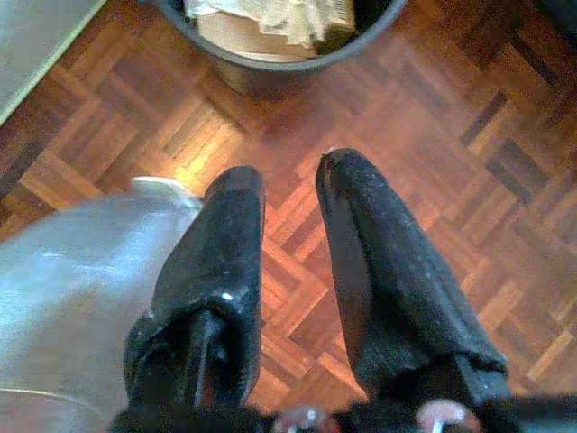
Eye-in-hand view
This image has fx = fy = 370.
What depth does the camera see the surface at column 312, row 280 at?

27.0 inches

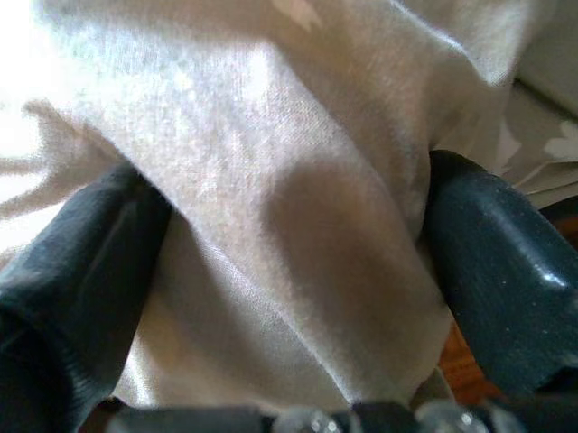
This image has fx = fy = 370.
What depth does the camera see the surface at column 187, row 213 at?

2.6 inches

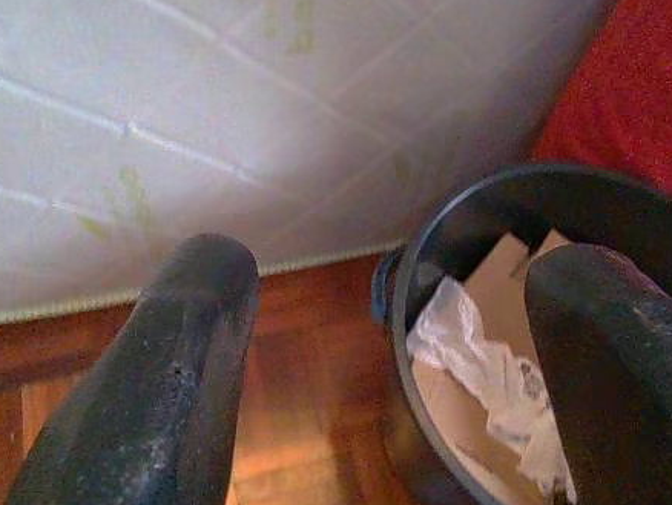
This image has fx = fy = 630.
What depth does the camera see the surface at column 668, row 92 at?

16.1 inches

